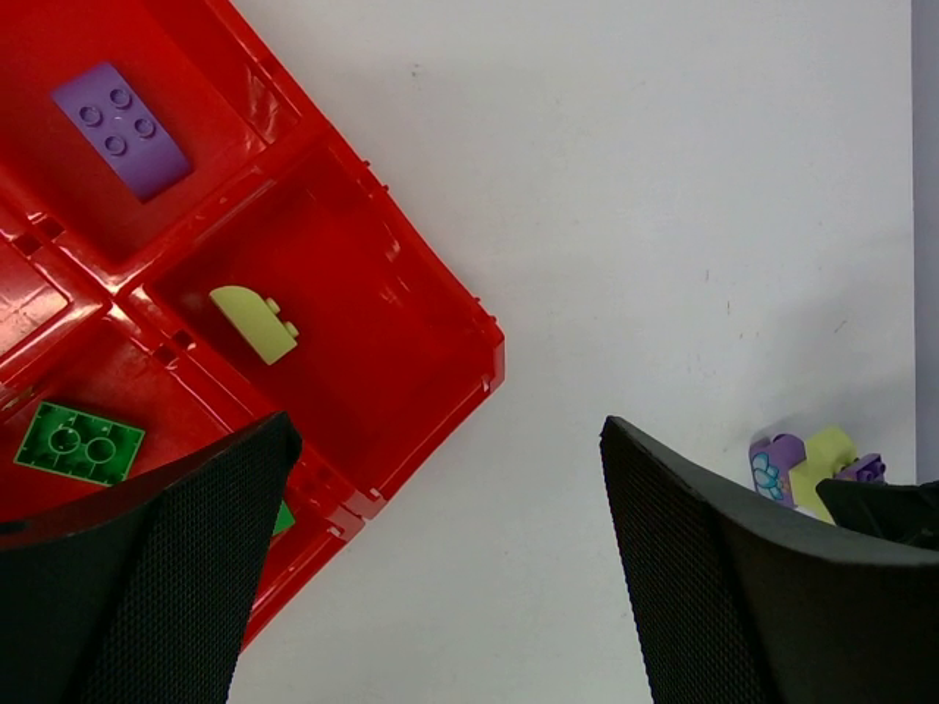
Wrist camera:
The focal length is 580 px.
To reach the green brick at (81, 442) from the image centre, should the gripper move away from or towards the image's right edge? Away from
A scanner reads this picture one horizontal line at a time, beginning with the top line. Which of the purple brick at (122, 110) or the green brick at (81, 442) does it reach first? The purple brick
